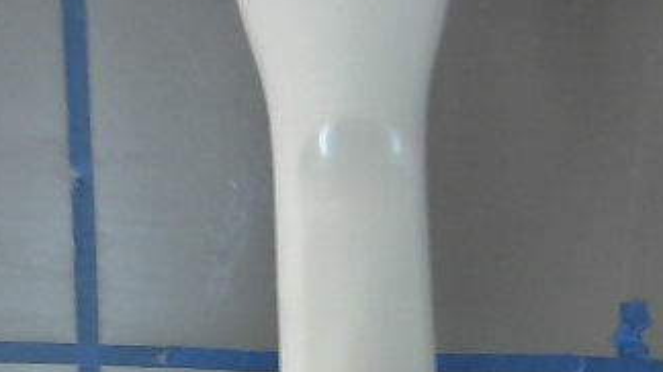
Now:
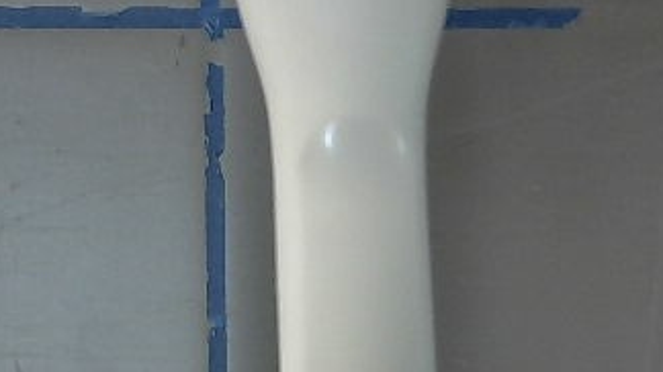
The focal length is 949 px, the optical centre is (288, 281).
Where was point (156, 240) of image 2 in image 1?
[4, 63]
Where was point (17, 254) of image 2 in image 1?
out of view
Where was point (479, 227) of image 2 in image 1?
hidden
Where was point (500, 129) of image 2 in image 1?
out of view
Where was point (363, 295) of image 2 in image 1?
moved
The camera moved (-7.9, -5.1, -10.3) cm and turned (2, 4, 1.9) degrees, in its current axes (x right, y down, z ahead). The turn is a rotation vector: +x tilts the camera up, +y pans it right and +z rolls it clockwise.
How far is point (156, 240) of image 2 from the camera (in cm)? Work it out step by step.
Same point in image 1: (4, 63)
Lens distortion: small
Without the rotation = (4, 63) rotated by (-2, -4, -1.9) degrees = (-74, 104)
Parallax in x = -74 − 156 = -230 px
Pixels from centre = -74 − 288 = -362 px
Depth = (focal length × move right − pixels from centre × move ahead) ÷ parallax = (949 × (-7.9) − (-362) × (-10.3)) ÷ (-230) = (-7497.1 − 3728.6) ÷ (-230) = -11225.7 ÷ (-230) = 48.8 cm
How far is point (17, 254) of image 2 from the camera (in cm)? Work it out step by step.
Same point in image 1: out of view, so can't triangulate
Estimated depth ≈ 48.8 cm
